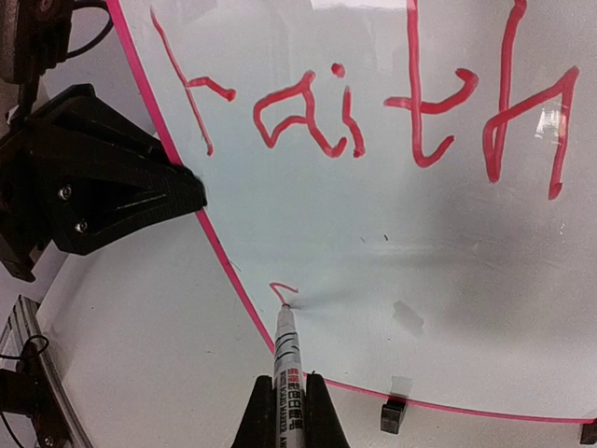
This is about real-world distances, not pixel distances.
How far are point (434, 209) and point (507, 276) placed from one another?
0.04 metres

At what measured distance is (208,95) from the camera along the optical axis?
0.322 feet

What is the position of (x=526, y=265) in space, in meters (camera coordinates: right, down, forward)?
(0.076, 0.013, 0.085)

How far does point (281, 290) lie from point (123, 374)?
0.28 metres

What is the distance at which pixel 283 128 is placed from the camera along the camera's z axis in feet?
0.31

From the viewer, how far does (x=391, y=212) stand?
97 mm

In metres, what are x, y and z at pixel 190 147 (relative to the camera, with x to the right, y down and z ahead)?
(-0.039, -0.030, 0.118)

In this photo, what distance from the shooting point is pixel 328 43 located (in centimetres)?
7.2

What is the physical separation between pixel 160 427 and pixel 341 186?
12.09 inches

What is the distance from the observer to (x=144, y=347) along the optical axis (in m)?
0.31

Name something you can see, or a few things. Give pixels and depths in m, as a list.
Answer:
- marker (287, 359): 0.103 m

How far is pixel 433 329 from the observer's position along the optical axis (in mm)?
125

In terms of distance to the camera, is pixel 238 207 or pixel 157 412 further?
pixel 157 412

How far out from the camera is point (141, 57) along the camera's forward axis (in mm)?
98

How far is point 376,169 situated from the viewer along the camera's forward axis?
90 mm

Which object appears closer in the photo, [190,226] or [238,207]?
[238,207]

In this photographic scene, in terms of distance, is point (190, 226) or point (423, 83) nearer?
point (423, 83)
